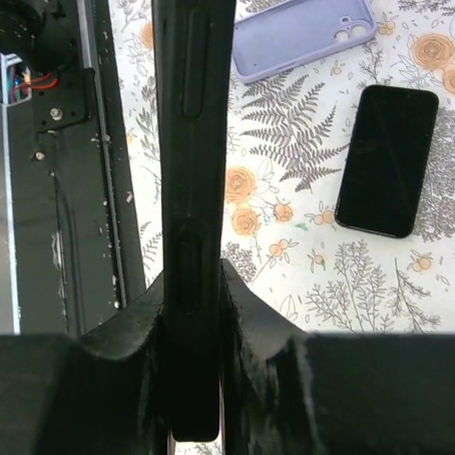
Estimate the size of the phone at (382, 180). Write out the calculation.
Actual size ≈ 14.5 cm
Edges: (372, 231), (402, 88)
Size in the image = √((402 - 372)² + (231 - 88)²) = 146 px
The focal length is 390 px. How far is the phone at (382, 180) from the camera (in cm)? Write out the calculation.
Distance = focal length × actual size / size in the image = 390 × 14.5 / 146 = 38.7 cm
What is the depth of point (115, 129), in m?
0.461
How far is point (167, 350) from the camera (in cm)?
7.8
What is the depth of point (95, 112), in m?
0.469
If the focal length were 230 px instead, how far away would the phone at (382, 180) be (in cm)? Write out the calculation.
Distance = focal length × actual size / size in the image = 230 × 14.5 / 146 = 22.8 cm
